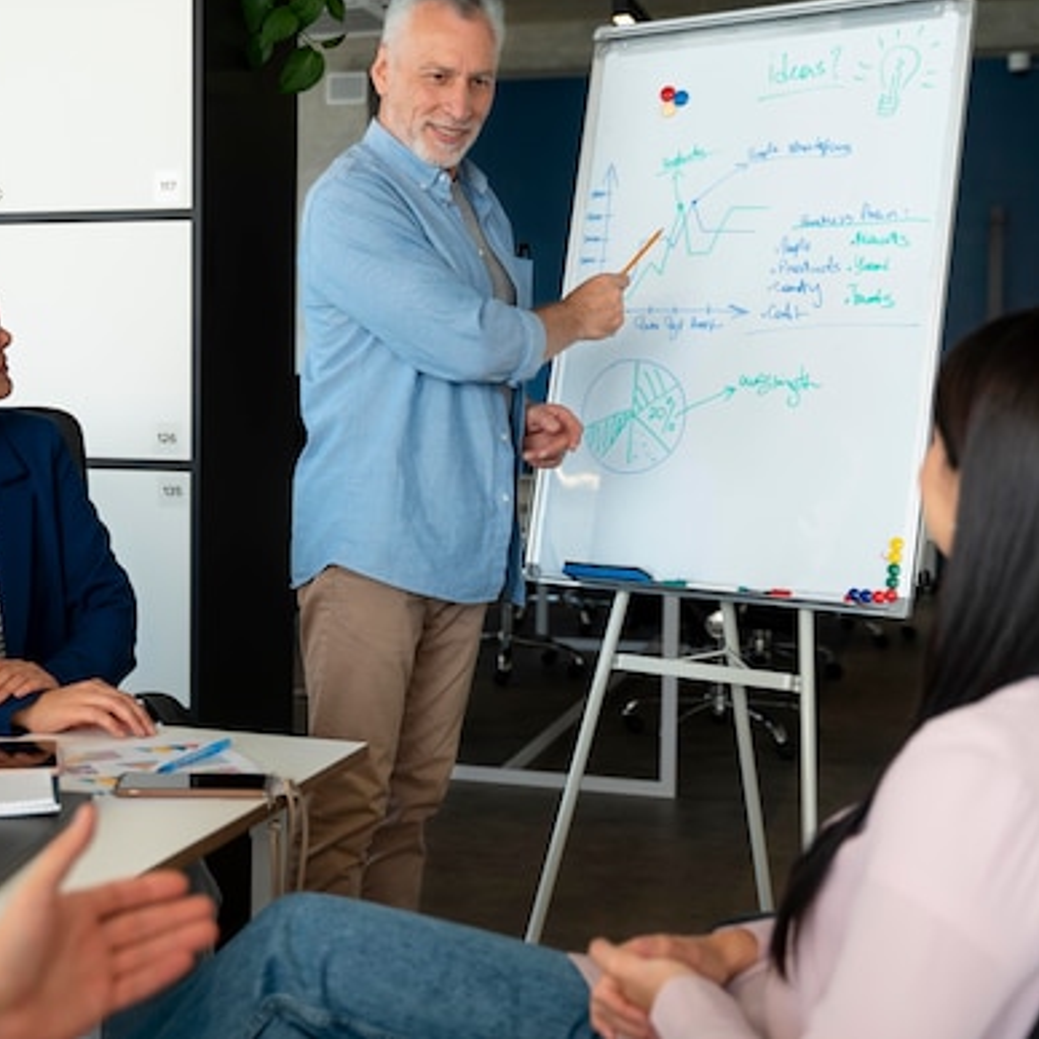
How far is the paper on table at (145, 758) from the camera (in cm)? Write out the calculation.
Endpoints: (57, 765), (257, 767)
Actual size: about 23.6 cm
Size in pixels = sqrt((257 - 57)^2 + (767 - 765)^2) = 200 px
Focal length: about 1720 px
Depth = focal length * actual size / size in pixels = 1720 * 23.6 / 200 = 203.0 cm
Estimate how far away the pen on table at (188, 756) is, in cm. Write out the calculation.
Endpoints: (154, 772), (230, 742)
Actual size: about 9.8 cm
Size in pixels = sqrt((230 - 154)^2 + (772 - 742)^2) = 82 px
Depth = focal length * actual size / size in pixels = 1720 * 9.8 / 82 = 205.6 cm
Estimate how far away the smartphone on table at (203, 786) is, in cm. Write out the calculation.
Endpoints: (115, 784), (274, 784)
Actual size: about 17.5 cm
Size in pixels = 274 - 115 = 159 px
Depth = focal length * actual size / size in pixels = 1720 * 17.5 / 159 = 189.3 cm
